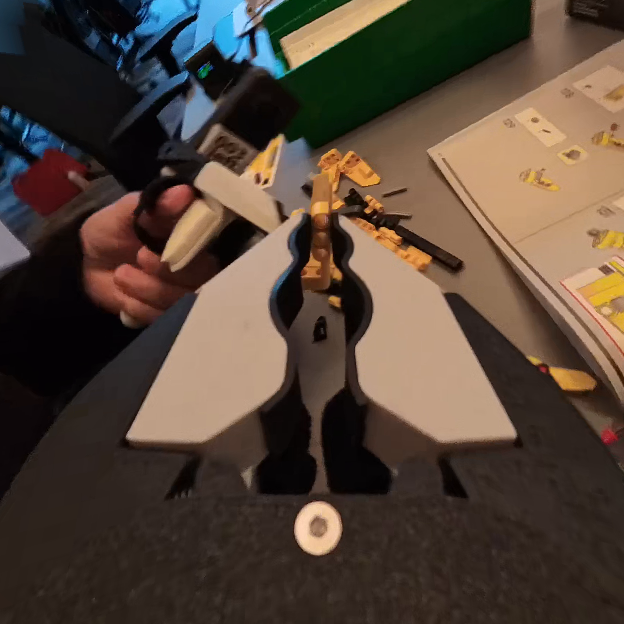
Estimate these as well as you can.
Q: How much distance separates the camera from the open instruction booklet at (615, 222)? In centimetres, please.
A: Looks like 23.5 cm.
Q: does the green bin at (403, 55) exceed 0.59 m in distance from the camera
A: No
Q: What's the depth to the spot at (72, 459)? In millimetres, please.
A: Estimated at 66 mm.
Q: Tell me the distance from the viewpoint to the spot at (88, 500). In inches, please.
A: It's 2.4 in away.
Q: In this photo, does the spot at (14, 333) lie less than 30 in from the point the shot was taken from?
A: Yes
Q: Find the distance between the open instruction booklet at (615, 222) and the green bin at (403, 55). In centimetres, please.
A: Roughly 26.2 cm in a straight line.
